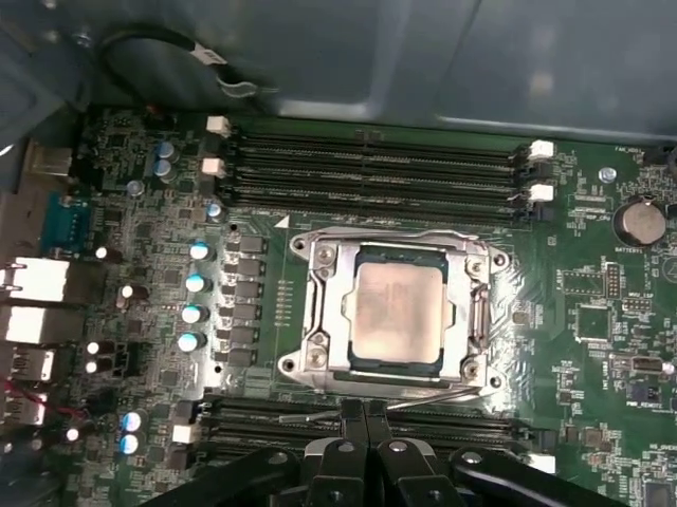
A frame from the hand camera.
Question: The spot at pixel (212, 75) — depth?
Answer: around 7.1 in

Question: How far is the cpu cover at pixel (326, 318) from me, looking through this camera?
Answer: around 7.4 in

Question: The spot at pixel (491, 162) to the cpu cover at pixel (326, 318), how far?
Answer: around 4.2 in

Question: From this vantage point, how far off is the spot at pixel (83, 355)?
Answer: around 7.5 in

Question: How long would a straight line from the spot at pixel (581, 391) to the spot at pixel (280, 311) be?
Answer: around 5.6 in

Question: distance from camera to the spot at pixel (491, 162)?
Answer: around 7.9 in

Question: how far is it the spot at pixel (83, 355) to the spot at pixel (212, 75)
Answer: around 5.5 in

